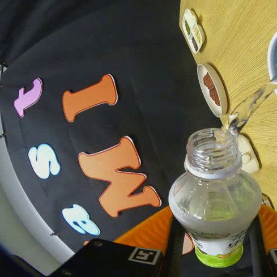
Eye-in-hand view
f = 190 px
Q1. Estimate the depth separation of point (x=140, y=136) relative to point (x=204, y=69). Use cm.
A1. about 26 cm

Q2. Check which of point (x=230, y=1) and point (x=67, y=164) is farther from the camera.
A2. point (x=67, y=164)

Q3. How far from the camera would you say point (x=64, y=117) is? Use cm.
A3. about 92 cm

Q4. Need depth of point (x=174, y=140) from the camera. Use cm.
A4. about 77 cm

